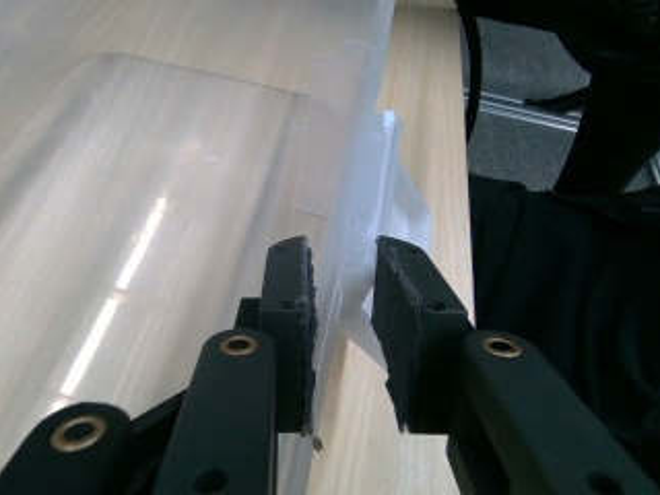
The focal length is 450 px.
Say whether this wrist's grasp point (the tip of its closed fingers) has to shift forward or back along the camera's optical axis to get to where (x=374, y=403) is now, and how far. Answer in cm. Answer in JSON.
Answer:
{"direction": "forward", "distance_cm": 8.1}

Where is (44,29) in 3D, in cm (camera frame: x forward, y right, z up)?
(28.9, -19.3, 14.7)

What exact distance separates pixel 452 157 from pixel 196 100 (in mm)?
164

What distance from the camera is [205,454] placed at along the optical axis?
1.96 inches

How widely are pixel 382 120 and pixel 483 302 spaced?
0.764 ft

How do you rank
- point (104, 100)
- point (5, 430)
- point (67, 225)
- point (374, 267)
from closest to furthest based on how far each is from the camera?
point (374, 267) → point (5, 430) → point (67, 225) → point (104, 100)

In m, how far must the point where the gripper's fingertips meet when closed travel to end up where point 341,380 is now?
0.098

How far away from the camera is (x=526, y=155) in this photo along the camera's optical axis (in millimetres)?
1249

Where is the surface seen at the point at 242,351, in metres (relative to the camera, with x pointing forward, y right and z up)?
(0.069, -0.014, -0.016)

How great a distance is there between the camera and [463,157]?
0.285 m

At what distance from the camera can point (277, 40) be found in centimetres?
32.0

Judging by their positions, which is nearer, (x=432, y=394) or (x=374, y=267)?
(x=432, y=394)

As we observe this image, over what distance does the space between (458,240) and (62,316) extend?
0.656 ft

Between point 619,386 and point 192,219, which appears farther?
point 619,386

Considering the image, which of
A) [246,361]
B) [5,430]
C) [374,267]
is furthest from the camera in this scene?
[5,430]

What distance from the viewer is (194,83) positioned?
282 millimetres

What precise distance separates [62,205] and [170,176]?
0.056 meters

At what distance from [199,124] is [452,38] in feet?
0.709

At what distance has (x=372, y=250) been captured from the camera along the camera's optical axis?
111 mm

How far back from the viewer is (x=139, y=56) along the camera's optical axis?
0.288 meters

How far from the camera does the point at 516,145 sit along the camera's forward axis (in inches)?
49.83

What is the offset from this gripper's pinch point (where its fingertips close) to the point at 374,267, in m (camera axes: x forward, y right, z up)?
(-0.003, 0.008, 0.003)

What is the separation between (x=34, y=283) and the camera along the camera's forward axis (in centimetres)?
19.5

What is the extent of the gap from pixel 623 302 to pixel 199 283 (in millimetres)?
281

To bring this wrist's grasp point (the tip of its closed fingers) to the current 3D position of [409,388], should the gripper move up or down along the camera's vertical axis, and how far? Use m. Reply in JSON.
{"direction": "down", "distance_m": 0.018}

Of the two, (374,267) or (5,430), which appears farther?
(5,430)

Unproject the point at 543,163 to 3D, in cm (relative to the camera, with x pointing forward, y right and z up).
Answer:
(124.4, 57.6, 22.7)
